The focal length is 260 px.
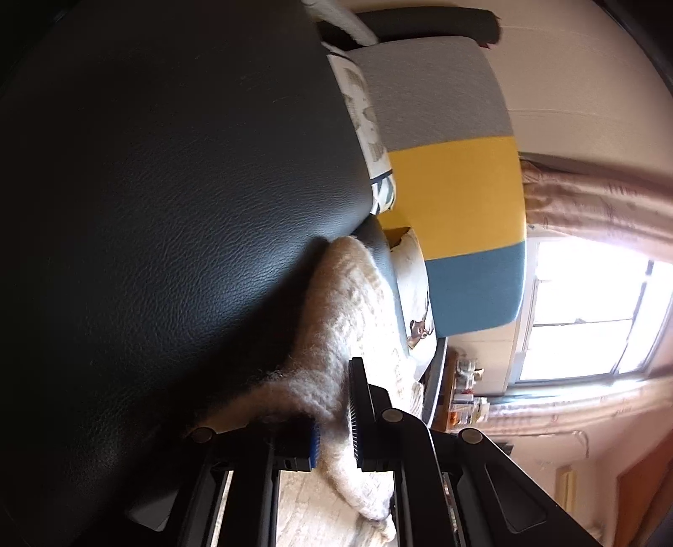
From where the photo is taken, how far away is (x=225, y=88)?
100mm

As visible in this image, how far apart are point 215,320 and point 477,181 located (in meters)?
0.816

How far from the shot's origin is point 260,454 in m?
0.060

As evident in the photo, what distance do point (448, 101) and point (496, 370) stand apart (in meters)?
1.496

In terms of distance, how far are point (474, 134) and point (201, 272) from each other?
813 millimetres

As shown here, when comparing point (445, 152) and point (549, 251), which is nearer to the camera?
point (445, 152)

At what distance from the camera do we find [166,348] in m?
0.080

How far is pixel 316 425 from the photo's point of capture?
0.085 meters

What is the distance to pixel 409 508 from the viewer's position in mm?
42

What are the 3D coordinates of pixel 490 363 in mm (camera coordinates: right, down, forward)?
(947, 417, 1344)

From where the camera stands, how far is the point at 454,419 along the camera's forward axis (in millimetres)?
1233

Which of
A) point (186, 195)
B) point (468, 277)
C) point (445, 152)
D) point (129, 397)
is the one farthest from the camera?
point (468, 277)

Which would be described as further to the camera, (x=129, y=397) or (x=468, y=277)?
(x=468, y=277)

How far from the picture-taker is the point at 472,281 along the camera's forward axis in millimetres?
841

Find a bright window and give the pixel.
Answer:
(589, 312)

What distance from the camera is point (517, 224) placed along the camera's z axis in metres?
0.699

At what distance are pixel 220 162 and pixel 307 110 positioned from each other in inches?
4.45

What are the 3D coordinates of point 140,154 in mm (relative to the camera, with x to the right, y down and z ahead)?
(-76, -55, 68)
